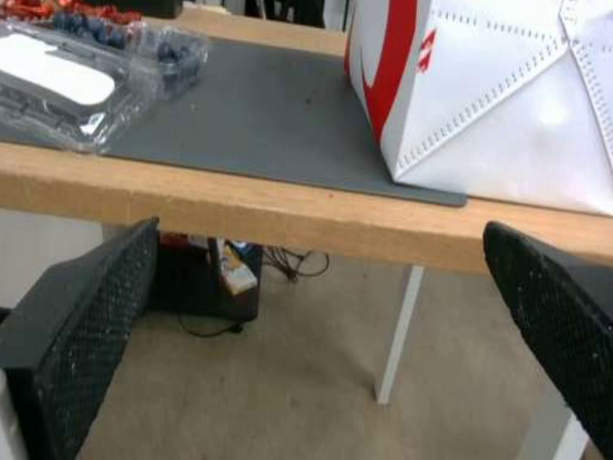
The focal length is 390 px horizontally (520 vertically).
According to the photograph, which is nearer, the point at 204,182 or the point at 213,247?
the point at 204,182

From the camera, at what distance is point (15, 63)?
29.6 centimetres

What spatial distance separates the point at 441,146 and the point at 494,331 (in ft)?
4.730

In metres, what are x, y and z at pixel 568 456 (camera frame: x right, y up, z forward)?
(0.299, -0.194, 0.466)

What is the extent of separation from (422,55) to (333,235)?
0.107m

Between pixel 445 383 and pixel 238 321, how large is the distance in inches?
27.24

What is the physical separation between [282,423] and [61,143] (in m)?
0.970

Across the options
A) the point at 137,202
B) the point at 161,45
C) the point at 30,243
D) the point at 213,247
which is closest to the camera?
the point at 137,202

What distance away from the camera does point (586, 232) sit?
278 mm

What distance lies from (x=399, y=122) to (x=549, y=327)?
0.204 m

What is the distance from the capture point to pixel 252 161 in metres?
0.289

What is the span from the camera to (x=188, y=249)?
4.597 feet

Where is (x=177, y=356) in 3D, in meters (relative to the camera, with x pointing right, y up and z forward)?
(-0.399, -0.293, 1.197)

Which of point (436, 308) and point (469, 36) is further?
point (436, 308)

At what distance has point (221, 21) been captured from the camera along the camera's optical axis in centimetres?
74.9

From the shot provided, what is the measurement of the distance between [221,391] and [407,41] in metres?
1.033

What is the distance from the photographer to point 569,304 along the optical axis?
0.286 ft

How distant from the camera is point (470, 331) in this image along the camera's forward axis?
1.513 metres

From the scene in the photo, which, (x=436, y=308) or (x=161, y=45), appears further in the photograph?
(x=436, y=308)

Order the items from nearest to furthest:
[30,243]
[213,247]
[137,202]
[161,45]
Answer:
[137,202]
[161,45]
[30,243]
[213,247]

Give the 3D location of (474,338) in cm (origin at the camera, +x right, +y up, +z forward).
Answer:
(62.0, -30.3, 149.0)

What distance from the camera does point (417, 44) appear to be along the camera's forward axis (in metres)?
0.262

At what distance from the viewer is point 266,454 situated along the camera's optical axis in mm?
1045
